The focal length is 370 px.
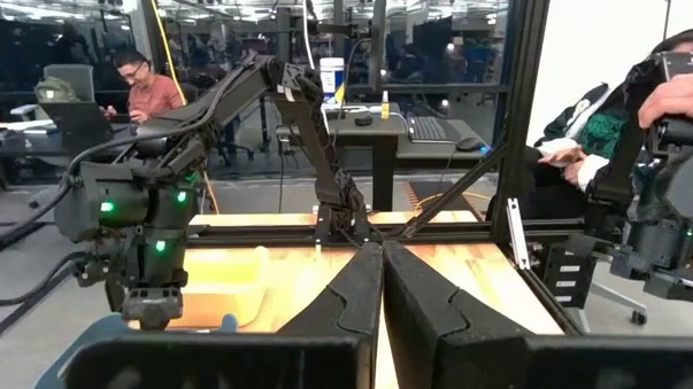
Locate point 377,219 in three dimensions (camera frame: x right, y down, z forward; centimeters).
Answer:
(7.7, 6.3, 93.5)

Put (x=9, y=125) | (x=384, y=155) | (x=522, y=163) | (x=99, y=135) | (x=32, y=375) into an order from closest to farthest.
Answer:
1. (x=522, y=163)
2. (x=384, y=155)
3. (x=32, y=375)
4. (x=99, y=135)
5. (x=9, y=125)

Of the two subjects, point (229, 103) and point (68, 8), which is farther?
point (68, 8)

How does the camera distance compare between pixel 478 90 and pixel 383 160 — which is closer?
pixel 383 160

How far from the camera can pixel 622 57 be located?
3.106 metres

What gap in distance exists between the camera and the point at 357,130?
1310mm

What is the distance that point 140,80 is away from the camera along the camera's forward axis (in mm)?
2265

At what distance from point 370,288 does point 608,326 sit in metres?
2.153

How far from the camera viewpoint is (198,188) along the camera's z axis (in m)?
0.444

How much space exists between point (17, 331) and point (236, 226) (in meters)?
1.655

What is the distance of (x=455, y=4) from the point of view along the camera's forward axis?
3301 mm

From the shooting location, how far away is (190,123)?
428mm

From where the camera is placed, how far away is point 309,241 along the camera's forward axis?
838mm

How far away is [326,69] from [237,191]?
1891 mm

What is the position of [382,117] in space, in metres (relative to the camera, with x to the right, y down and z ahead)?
(0.138, -0.300, 1.452)

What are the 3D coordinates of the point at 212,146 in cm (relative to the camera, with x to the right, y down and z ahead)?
(-16.1, -5.8, 44.3)

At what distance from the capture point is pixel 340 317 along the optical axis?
0.202 feet

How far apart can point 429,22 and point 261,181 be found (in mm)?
2113

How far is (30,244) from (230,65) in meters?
2.018

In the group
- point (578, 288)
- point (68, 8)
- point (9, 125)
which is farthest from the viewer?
point (68, 8)

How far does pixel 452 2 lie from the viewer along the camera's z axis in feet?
10.815

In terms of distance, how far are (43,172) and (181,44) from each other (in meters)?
1.727
